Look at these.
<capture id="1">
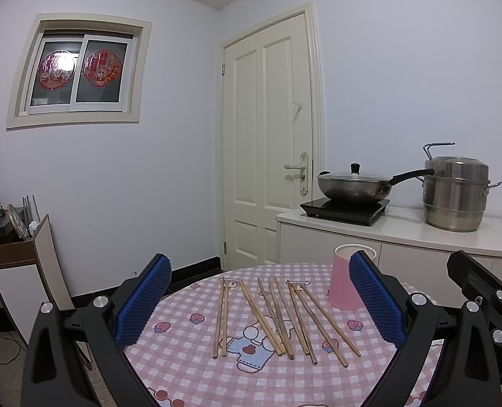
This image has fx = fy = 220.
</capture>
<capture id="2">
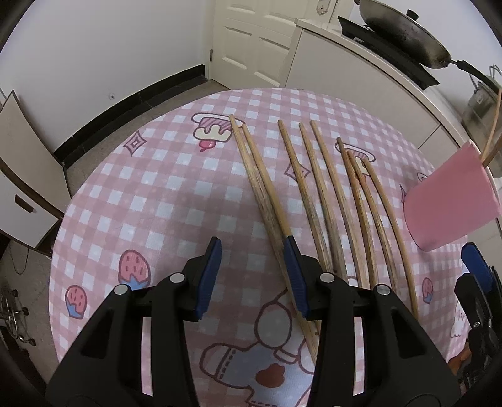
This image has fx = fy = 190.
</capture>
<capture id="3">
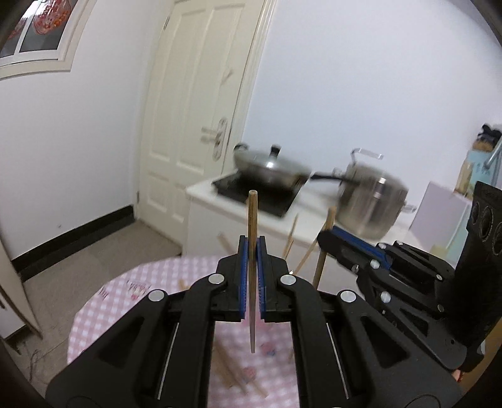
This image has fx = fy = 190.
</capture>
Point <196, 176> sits 1.229 m from the camera.
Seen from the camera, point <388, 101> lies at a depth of 0.708 m.
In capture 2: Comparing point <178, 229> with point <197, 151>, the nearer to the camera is point <178, 229>.
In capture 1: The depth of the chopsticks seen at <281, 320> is 0.347 m.
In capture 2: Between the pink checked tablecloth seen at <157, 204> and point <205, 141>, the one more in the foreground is the pink checked tablecloth seen at <157, 204>.
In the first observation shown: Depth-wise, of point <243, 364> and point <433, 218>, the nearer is point <243, 364>.
